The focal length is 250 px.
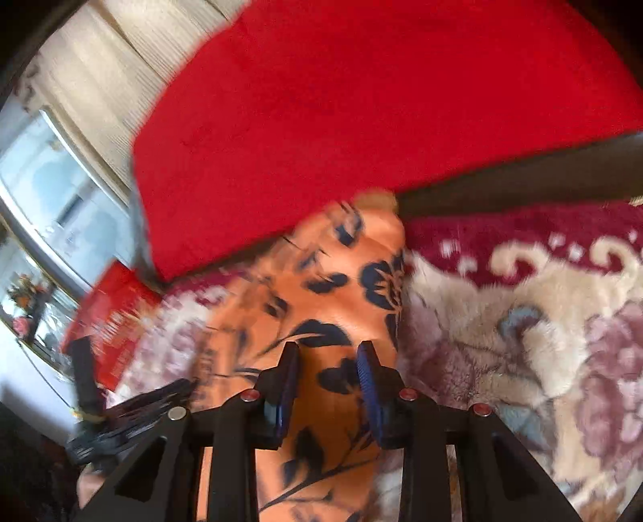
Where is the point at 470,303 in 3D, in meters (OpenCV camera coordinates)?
(0.110, 0.018, 0.163)

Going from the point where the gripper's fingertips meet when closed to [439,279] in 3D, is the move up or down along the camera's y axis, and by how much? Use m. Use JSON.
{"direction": "up", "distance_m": 0.038}

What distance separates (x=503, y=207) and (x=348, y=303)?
189 millimetres

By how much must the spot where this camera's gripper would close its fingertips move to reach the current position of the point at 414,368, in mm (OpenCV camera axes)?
(62, 26, 30)

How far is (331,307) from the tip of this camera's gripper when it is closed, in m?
0.025

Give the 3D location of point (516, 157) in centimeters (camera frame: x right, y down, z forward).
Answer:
(18.7, -12.0, 16.4)

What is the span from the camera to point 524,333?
126mm

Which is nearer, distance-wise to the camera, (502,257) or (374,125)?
(502,257)

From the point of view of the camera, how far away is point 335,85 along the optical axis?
0.223 m

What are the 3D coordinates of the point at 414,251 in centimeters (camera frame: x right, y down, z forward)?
(8.4, -2.7, 22.2)

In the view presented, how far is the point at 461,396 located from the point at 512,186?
0.647 feet

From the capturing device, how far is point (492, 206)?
194 millimetres

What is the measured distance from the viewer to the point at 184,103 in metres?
0.350

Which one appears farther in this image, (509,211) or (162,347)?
(162,347)

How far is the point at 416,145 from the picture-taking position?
21.1 centimetres

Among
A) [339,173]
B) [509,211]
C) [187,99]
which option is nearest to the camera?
[509,211]

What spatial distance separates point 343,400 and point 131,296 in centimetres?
61.9

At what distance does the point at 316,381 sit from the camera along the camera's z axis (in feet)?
0.385

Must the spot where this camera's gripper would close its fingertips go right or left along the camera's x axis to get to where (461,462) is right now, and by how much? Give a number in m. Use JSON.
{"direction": "right", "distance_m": 0.042}

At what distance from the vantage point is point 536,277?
0.140 metres

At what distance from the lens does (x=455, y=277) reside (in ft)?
0.603

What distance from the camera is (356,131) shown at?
0.236m

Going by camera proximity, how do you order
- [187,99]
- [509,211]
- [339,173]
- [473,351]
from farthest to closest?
1. [187,99]
2. [339,173]
3. [509,211]
4. [473,351]

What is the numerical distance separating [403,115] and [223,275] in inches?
14.94

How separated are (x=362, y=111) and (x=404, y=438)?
11.23 inches

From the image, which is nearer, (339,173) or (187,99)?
(339,173)

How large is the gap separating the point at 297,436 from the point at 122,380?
0.599 metres
